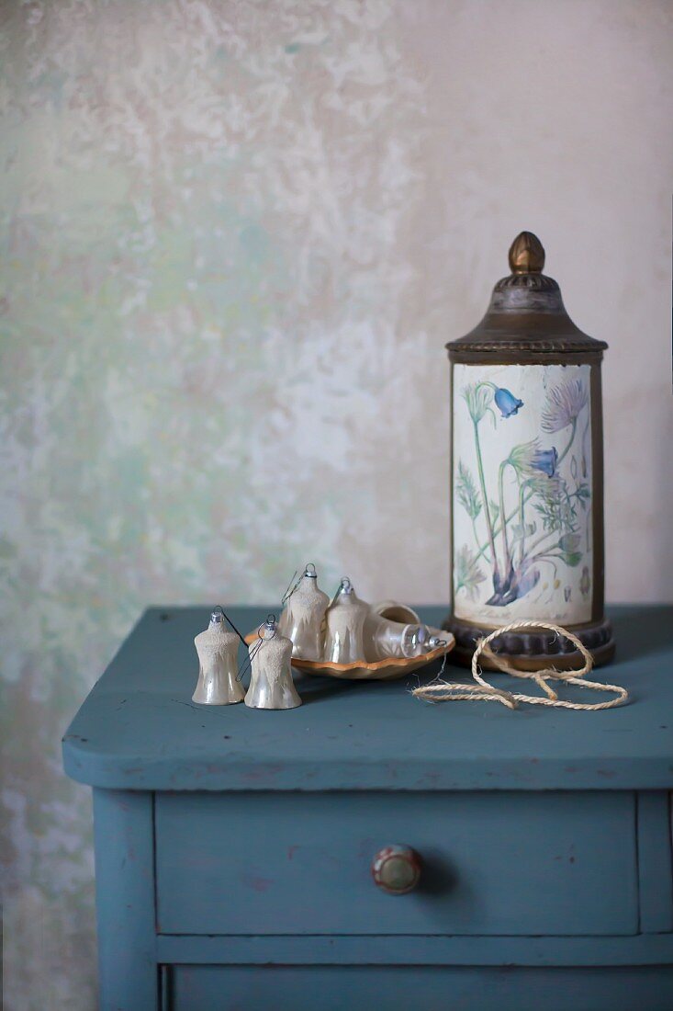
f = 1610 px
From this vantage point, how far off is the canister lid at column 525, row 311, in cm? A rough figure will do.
Roughly 110 centimetres from the viewpoint.

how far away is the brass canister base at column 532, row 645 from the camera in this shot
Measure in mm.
The camera is 1098 millimetres from the brass canister base at column 532, row 645.

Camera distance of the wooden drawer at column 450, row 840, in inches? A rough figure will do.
38 inches, roughly.

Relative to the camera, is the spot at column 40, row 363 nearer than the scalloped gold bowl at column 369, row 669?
No

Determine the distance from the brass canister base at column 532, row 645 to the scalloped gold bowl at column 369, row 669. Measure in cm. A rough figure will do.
12 centimetres

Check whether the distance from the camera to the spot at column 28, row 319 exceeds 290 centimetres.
No

